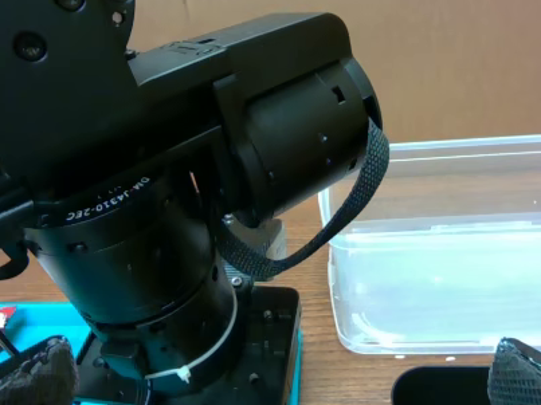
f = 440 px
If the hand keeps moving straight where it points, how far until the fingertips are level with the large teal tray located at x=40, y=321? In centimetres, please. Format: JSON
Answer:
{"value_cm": 24}
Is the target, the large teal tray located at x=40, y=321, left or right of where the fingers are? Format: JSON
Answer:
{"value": "left"}
